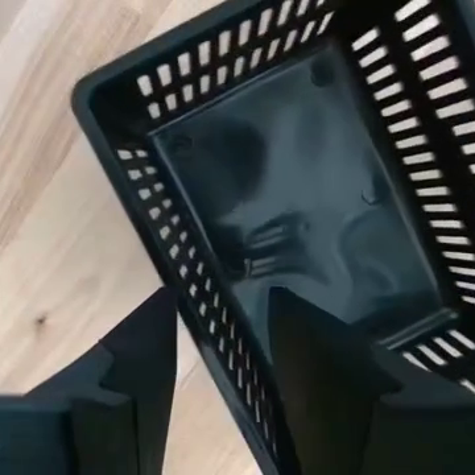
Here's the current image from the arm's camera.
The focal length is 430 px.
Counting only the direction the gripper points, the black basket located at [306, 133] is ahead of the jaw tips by 8.9 cm.
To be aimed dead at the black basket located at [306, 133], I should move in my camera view up.
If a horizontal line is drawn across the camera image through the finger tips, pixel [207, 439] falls below it.
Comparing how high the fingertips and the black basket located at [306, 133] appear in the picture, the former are lower.
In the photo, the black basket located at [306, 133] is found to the right of the gripper.
